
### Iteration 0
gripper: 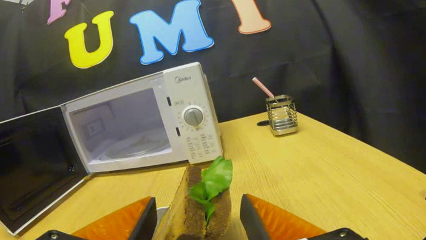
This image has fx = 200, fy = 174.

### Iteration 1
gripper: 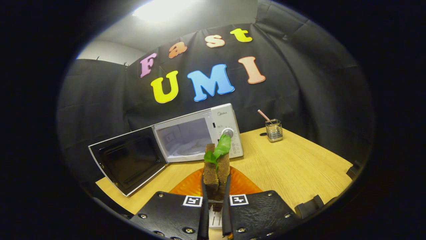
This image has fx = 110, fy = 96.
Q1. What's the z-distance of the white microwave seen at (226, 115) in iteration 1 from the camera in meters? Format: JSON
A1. {"answer_m": 0.396}

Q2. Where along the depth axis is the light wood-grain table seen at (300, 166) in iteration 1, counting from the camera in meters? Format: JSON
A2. {"answer_m": 0.245}

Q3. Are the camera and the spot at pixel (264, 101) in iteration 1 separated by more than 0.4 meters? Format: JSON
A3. {"answer": true}

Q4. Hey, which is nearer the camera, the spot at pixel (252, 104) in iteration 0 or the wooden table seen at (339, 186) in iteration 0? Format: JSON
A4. {"answer": "wooden table seen at (339, 186) in iteration 0"}

